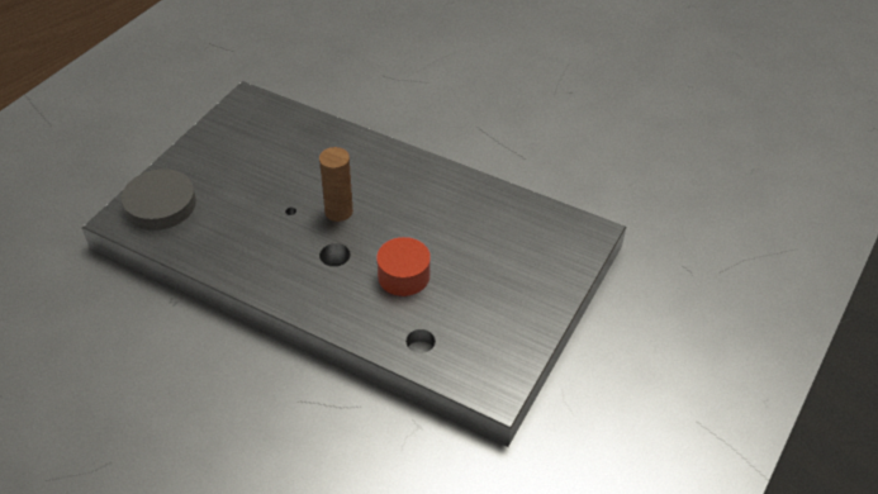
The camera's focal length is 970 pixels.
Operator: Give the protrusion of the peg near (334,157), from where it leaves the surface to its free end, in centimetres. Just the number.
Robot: 2.9
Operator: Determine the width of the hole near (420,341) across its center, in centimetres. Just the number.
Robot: 1.1
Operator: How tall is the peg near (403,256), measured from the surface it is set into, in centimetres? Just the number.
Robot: 1.1
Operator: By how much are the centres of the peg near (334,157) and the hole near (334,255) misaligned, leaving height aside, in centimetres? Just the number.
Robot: 2.3
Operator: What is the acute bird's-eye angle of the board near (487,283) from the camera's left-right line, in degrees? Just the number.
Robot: 29
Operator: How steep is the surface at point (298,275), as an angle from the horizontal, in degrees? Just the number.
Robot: 0
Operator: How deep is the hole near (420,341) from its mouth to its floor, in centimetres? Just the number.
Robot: 0.7
